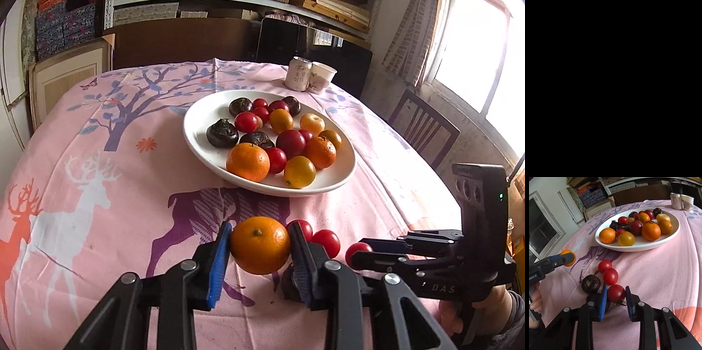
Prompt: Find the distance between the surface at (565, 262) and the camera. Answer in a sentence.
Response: The distance from the camera to the surface at (565, 262) is 13.3 centimetres.

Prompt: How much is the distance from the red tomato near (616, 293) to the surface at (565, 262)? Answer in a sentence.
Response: The estimated distance from the surface at (565, 262) to the red tomato near (616, 293) is 10.7 centimetres.

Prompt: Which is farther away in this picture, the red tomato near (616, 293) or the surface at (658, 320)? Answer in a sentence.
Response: Looking at the red tomato near (616, 293) and the surface at (658, 320), the one further back is the red tomato near (616, 293).

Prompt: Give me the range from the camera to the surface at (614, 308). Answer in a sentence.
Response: The scene depth at the surface at (614, 308) is 11.9 centimetres.

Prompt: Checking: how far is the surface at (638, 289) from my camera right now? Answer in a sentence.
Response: The distance between the lens and the surface at (638, 289) is 12.7 centimetres.

